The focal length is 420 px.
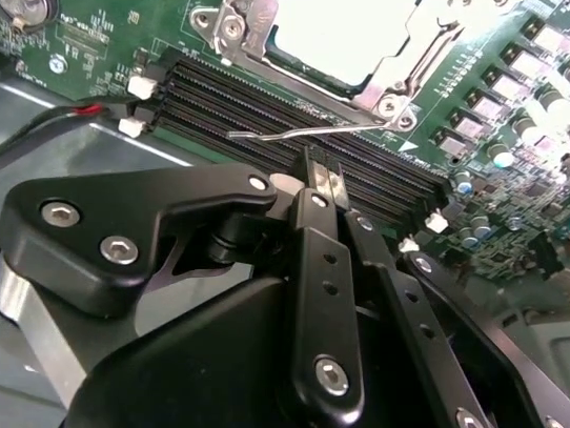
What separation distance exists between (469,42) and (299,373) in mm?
143

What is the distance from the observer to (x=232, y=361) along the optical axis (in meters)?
0.068

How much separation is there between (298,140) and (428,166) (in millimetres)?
62

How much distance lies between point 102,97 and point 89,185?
0.103 meters

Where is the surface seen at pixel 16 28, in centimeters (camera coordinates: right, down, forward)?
(-10.8, -7.4, 16.0)

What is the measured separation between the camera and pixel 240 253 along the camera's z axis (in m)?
0.113

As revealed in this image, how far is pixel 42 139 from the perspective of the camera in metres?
0.140

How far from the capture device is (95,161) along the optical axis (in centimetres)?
17.6

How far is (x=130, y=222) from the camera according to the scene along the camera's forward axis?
79mm

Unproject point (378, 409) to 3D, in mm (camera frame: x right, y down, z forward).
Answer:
(16, 33, 72)

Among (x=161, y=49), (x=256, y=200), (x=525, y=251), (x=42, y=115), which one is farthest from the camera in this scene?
(x=525, y=251)

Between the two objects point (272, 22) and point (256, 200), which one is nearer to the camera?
point (256, 200)

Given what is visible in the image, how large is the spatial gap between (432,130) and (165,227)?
0.440 ft

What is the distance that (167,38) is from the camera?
164 millimetres

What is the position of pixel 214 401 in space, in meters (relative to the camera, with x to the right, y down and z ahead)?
(-0.010, 0.027, 0.061)

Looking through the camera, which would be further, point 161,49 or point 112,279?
point 161,49

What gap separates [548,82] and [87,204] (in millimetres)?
171

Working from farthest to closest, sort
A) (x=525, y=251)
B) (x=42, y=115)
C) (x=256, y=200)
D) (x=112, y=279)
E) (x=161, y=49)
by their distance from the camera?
(x=525, y=251), (x=161, y=49), (x=42, y=115), (x=256, y=200), (x=112, y=279)

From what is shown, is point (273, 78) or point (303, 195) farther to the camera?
point (273, 78)

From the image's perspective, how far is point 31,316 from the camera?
0.070m

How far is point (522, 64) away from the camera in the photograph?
0.151 m

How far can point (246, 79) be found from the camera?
0.568 ft

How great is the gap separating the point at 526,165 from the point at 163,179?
0.166 meters
